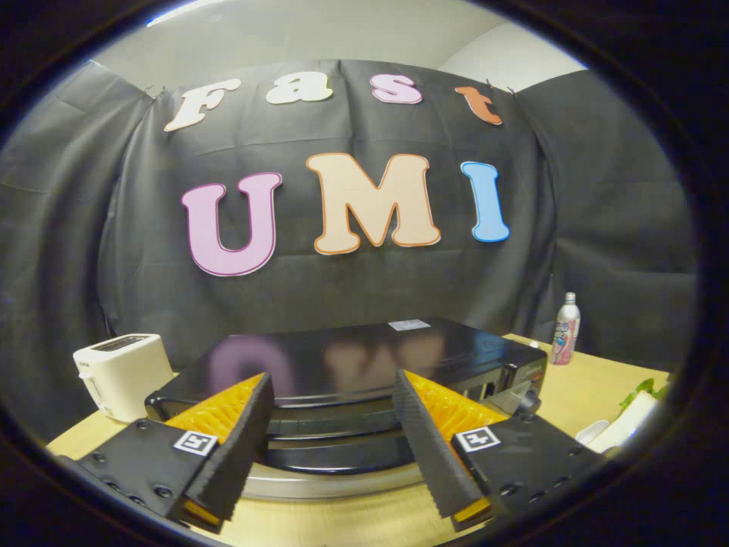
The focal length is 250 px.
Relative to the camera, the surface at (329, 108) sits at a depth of 66.2 cm.
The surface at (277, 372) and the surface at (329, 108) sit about 87.8 cm from each other.
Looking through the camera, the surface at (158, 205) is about 54.8 cm away.
